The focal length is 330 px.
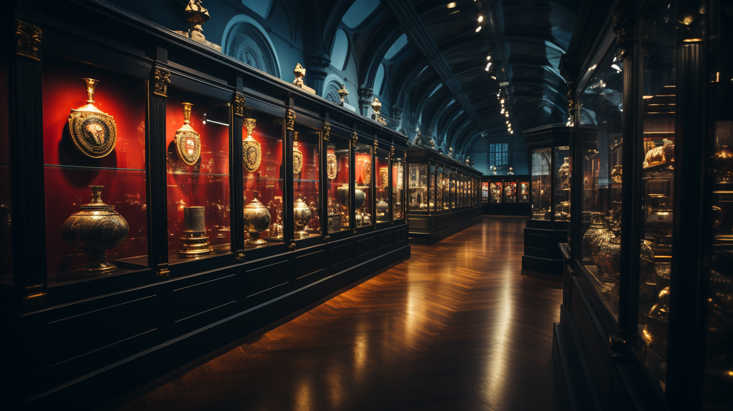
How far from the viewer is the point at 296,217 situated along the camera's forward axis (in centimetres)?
426

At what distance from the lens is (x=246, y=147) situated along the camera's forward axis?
359cm

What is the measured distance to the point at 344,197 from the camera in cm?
519

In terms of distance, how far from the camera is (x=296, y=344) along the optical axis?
3104 mm

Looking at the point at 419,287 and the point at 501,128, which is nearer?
the point at 419,287

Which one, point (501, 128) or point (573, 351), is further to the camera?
point (501, 128)

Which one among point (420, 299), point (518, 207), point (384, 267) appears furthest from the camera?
point (518, 207)

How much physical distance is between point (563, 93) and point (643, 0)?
15980 millimetres

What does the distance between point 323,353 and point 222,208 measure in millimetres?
1776

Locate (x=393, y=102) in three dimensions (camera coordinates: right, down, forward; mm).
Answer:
(939, -3523, 11148)

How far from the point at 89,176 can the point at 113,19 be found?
115cm

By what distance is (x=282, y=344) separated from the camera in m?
3.11

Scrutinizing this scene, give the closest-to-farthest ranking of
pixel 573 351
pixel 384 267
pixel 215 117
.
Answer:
pixel 573 351 < pixel 215 117 < pixel 384 267

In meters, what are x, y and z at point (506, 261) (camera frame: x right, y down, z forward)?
(2.97, 1.18, 6.93)

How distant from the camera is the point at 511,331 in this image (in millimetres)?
3354

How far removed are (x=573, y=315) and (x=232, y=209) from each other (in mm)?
3072

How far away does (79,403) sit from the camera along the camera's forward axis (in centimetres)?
206

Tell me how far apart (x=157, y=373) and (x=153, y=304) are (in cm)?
54

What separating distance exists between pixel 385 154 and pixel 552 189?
3081 mm

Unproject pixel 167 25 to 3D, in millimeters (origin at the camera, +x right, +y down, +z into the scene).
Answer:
(-2218, -1999, 3629)

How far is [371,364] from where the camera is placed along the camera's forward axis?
2.71m

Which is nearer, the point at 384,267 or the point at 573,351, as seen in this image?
the point at 573,351

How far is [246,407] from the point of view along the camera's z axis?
2.17 m
